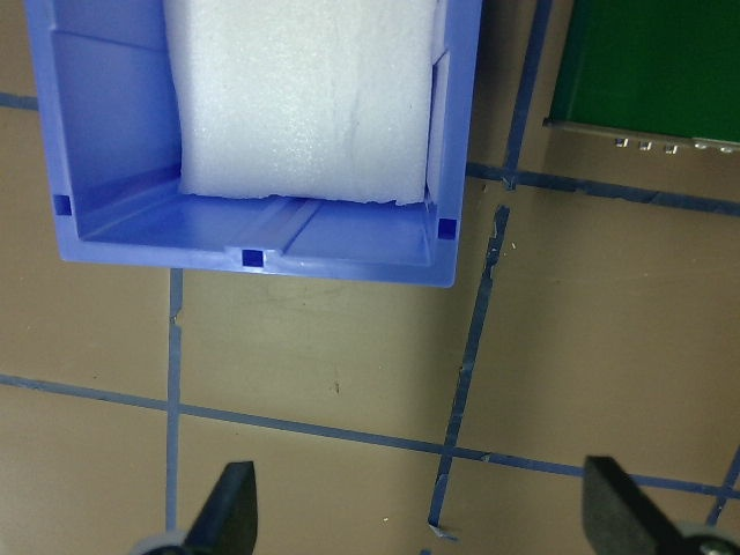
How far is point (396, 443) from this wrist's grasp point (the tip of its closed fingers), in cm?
31.4

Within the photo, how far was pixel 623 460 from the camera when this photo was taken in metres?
0.459

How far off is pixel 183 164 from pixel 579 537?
463mm

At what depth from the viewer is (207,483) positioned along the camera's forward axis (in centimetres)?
49.0

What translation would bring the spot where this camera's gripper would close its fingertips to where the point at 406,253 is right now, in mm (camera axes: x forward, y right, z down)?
(120, 5, -70)

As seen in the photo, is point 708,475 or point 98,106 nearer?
point 98,106

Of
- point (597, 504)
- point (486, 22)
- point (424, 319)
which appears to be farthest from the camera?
point (424, 319)

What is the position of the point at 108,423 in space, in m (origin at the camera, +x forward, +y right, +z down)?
(0.473, -0.236, 0.131)

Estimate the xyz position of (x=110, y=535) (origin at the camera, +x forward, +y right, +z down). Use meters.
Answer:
(0.518, -0.257, 0.252)

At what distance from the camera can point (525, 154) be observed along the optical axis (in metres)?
0.376

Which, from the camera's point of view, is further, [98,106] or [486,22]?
[486,22]

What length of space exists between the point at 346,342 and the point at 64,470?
0.299 meters

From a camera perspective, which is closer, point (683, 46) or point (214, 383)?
point (683, 46)

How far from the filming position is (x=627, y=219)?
0.388m

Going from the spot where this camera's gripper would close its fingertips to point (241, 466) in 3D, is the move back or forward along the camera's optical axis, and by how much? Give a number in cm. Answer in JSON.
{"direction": "back", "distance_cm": 2.0}

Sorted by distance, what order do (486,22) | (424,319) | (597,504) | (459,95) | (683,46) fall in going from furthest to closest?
(424,319) > (486,22) > (683,46) > (459,95) > (597,504)

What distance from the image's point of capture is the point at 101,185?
0.946 feet

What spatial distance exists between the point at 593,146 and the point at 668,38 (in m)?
0.090

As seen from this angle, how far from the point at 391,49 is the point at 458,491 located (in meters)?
0.370

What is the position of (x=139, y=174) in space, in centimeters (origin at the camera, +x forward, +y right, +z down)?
(32.4, -14.3, -6.2)

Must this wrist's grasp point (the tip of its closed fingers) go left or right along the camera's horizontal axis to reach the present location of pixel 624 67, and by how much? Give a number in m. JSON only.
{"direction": "right", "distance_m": 0.128}

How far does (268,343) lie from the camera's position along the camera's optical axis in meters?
0.438

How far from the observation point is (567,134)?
0.370 m

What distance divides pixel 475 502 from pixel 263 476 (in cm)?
19.3

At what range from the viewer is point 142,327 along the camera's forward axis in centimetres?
43.9

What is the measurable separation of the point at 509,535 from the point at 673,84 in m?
0.399

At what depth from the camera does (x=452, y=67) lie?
0.778 feet
